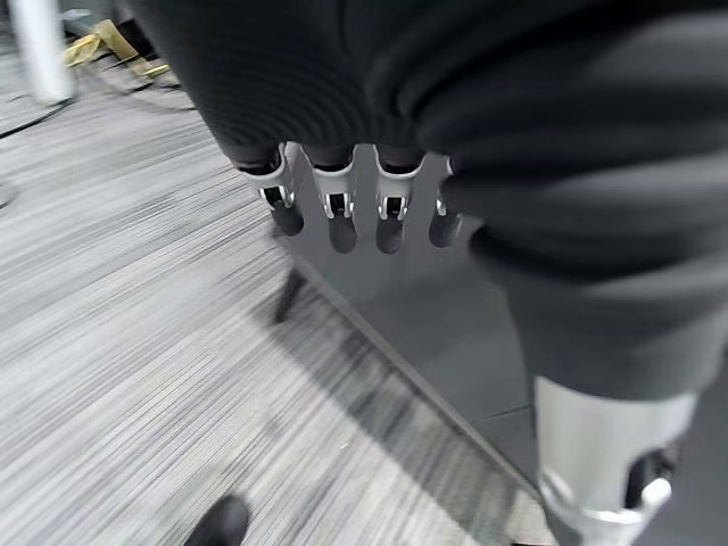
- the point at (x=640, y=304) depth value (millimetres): 53
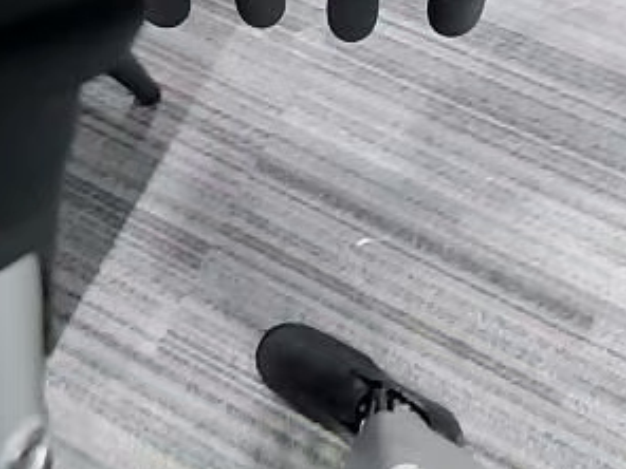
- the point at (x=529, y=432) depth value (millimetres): 563
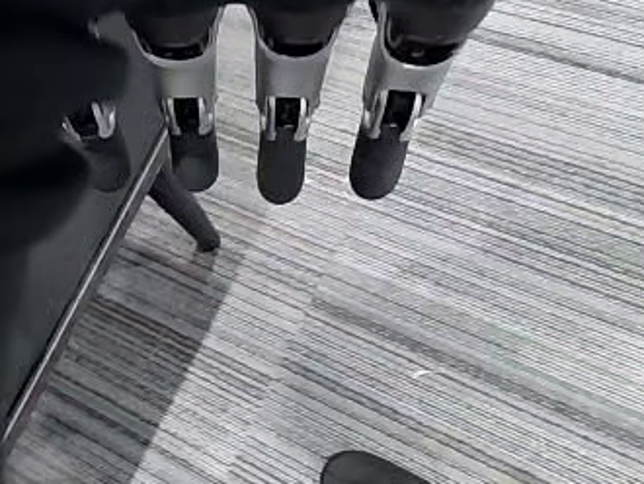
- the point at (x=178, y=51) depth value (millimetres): 134
